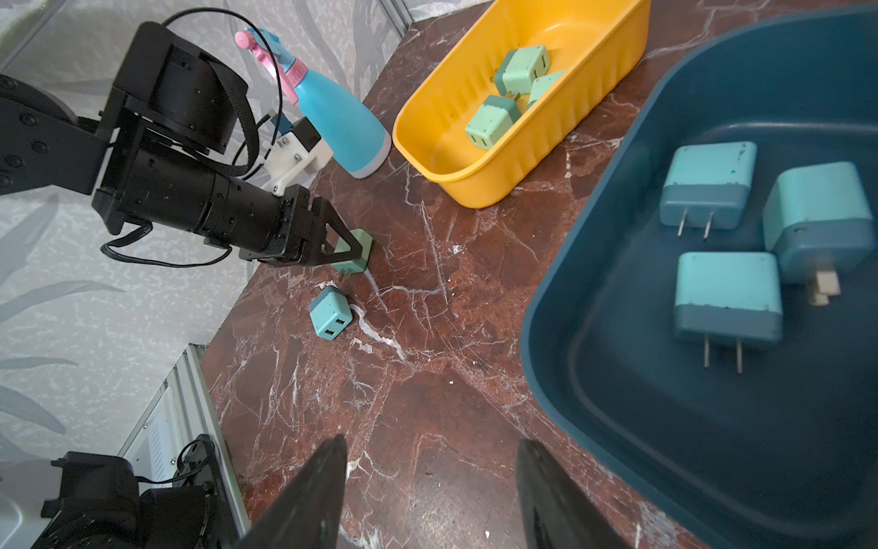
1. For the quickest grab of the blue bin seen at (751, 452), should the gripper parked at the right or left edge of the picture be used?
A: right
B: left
A
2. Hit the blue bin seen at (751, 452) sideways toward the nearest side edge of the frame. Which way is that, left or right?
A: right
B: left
A
